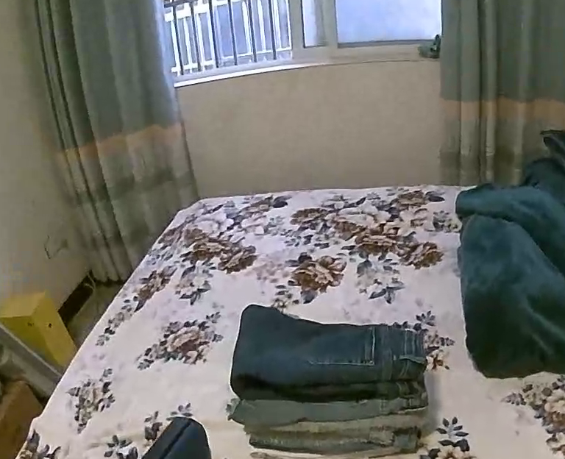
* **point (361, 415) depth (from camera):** 0.67m.
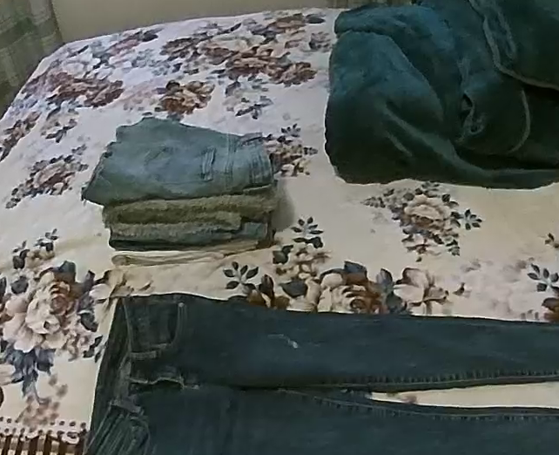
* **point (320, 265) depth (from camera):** 1.06m.
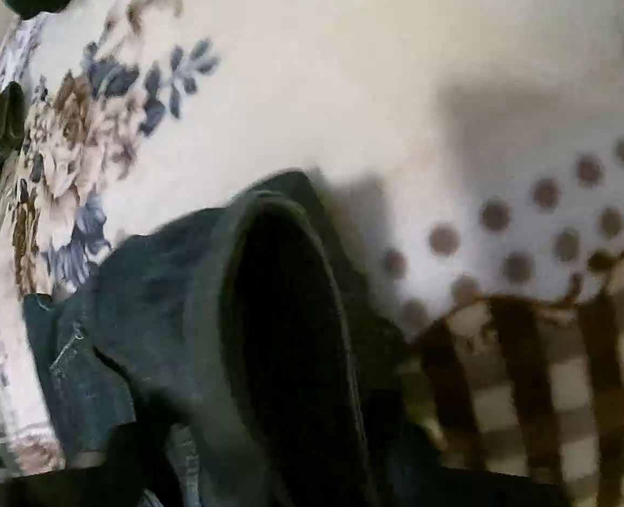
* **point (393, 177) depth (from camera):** 0.11m.
